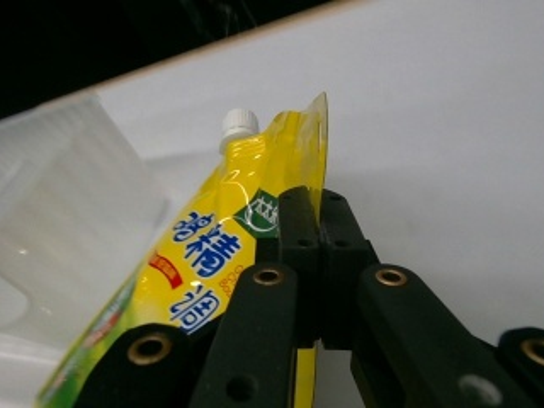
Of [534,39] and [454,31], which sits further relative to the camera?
[454,31]

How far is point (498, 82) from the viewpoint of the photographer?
22.2 centimetres

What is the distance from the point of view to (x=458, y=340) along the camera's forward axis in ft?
0.179

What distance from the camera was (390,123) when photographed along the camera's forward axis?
0.783 feet

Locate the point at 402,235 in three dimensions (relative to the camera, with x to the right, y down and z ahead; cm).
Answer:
(6.5, 1.6, 18.4)

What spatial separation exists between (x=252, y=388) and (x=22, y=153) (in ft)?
1.072

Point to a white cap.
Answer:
(237, 123)

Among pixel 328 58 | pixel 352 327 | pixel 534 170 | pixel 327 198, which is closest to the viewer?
pixel 352 327

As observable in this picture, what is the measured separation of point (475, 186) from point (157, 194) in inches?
8.60

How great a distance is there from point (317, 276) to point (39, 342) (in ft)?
0.755

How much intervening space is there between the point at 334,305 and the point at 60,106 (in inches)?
10.23

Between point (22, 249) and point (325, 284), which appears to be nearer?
point (325, 284)

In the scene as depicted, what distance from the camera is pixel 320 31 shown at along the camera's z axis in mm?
361

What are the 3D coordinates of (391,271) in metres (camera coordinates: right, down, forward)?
(0.024, 0.013, 0.073)

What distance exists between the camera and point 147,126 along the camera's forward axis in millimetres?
382

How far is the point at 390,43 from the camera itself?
29.7 cm

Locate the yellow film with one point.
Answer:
(206,255)

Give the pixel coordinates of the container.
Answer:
(26, 221)

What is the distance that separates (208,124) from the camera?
1.090 feet

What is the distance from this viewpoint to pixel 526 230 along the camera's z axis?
0.160m
